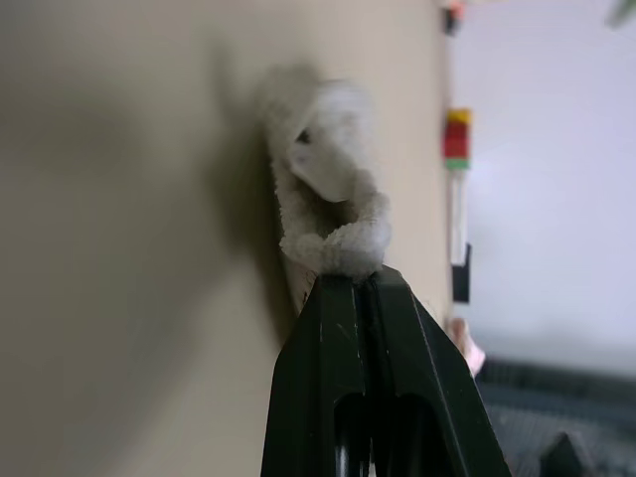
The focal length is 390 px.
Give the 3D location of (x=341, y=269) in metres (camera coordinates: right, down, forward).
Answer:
(0.005, 0.006, 0.080)

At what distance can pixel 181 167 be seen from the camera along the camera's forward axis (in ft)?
0.283

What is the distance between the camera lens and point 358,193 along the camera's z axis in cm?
9.3

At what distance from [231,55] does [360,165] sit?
0.044 metres

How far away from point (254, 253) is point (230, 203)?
0.057 ft

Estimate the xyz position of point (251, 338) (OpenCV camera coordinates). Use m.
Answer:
(-0.018, 0.028, 0.109)

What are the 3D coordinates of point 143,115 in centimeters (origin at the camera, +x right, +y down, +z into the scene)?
(-3.5, -2.5, 7.7)

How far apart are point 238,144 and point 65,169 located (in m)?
0.044

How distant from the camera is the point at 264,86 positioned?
11.1 centimetres

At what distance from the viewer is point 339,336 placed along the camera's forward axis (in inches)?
2.55

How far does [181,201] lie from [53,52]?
0.114 feet

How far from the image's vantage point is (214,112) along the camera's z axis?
0.095 m

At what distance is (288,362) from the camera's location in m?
0.064

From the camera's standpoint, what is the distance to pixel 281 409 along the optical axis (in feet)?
0.191

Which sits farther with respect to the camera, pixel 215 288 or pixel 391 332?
pixel 215 288

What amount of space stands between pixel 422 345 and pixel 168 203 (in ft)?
0.191

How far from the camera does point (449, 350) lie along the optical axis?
0.223 feet

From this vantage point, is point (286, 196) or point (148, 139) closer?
point (148, 139)

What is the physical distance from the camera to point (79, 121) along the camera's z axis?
0.222 feet

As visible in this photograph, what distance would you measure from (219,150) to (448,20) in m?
0.608

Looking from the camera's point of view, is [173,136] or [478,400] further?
[173,136]
